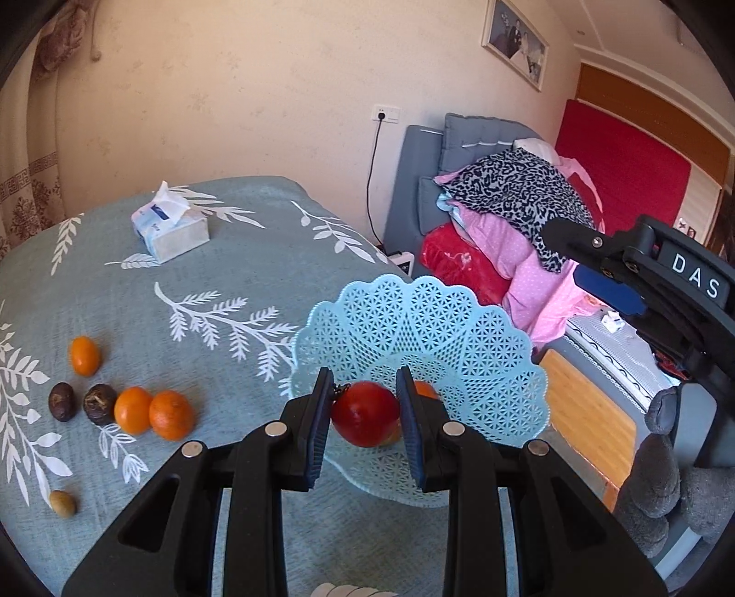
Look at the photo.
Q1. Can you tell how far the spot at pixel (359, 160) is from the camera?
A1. about 135.2 centimetres

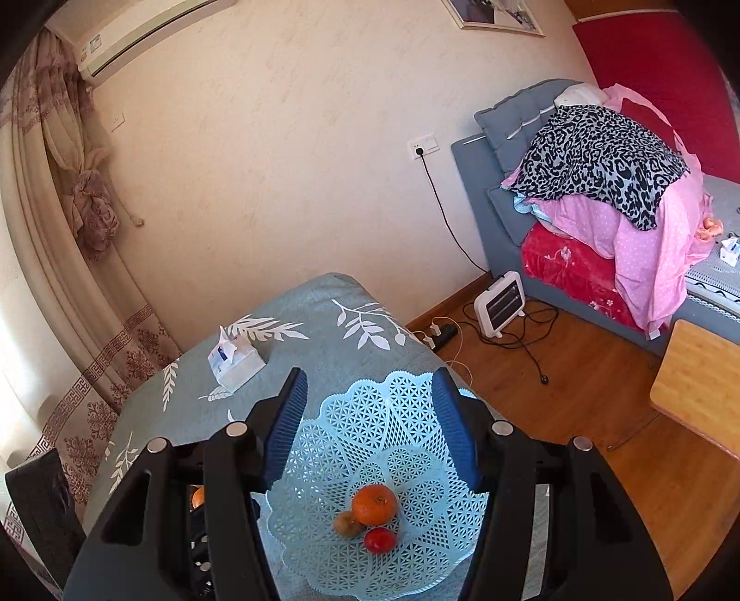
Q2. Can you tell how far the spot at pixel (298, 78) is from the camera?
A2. about 98.6 centimetres

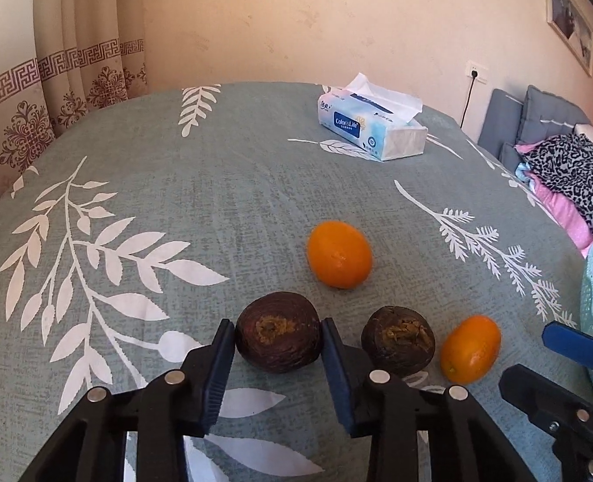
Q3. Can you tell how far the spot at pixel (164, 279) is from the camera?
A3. about 15.5 centimetres

